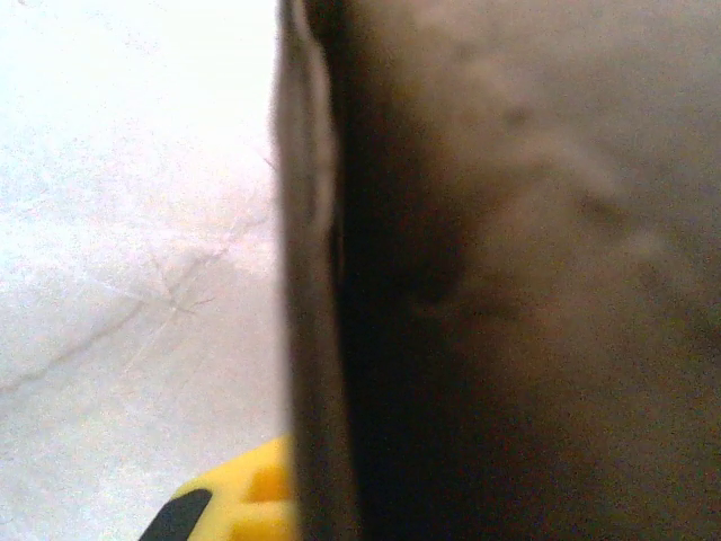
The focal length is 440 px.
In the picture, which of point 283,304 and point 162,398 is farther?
point 283,304

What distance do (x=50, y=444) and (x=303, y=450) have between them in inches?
3.46

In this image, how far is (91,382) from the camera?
12.9cm

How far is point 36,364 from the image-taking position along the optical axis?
4.74 inches

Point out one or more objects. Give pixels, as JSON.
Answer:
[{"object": "cardboard wall", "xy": [310, 338]}]

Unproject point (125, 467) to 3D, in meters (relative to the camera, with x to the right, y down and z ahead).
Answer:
(-0.069, 0.059, 0.132)

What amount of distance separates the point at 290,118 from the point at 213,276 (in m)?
0.069

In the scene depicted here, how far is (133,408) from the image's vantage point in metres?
0.135

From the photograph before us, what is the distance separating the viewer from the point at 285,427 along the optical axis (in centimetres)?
17.0

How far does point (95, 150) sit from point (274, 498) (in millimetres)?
119

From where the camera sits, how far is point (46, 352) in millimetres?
122

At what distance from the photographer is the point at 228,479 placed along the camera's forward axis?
0.065 metres

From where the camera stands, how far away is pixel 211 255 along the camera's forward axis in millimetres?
158

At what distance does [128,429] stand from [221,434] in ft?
0.101

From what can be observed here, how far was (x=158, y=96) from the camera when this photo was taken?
0.151m

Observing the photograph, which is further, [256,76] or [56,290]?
[256,76]

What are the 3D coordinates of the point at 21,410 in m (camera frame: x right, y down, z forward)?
(-0.089, 0.037, 0.117)

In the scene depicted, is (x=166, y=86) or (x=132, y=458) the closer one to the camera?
(x=132, y=458)
